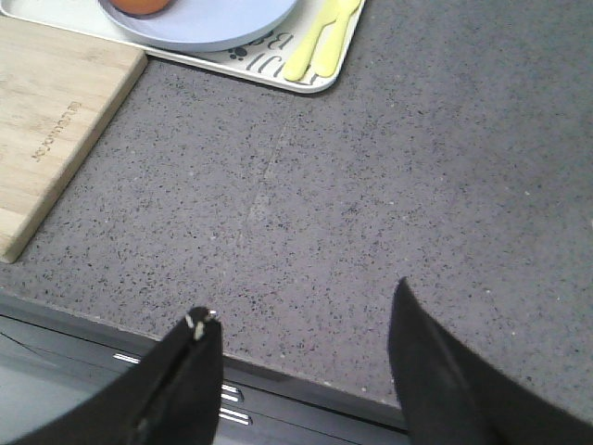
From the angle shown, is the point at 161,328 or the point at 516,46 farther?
the point at 516,46

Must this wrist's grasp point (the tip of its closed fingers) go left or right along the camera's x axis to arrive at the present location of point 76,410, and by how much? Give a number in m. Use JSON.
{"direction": "left", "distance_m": 0.037}

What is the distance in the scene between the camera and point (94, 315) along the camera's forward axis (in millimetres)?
334

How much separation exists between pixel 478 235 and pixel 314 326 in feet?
0.513

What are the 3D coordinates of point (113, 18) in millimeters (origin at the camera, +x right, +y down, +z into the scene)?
(-184, -198, 471)

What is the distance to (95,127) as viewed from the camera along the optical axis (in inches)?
16.32

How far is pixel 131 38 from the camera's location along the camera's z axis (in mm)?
476

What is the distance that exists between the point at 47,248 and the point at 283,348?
0.660 feet

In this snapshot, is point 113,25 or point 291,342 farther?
point 113,25

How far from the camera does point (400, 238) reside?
0.371 m

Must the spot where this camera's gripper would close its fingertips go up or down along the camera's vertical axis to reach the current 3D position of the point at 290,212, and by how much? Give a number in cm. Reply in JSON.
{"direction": "up", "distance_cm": 3.1}

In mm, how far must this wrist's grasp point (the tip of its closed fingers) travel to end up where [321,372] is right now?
215

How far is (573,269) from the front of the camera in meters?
0.362

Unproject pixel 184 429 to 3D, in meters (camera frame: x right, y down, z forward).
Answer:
(-0.021, 0.041, 0.087)

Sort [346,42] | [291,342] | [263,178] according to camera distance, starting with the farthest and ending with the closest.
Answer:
[346,42] > [263,178] > [291,342]

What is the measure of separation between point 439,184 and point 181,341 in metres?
0.346

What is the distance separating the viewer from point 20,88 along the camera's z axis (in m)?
0.435

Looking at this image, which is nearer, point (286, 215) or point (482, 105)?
point (286, 215)

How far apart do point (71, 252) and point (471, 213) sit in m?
0.325

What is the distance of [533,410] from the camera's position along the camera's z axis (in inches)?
2.67

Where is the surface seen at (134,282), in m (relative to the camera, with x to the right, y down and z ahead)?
(-0.120, 0.053, 0.347)

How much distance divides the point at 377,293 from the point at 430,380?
266 mm

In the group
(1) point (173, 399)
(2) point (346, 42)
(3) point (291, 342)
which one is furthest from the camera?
(2) point (346, 42)

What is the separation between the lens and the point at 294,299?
34.2cm

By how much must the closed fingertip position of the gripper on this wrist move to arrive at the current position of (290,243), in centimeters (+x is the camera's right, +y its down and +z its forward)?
(-0.6, -0.7, 24.9)

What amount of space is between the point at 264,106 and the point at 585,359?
0.332 metres

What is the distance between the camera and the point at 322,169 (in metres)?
0.404
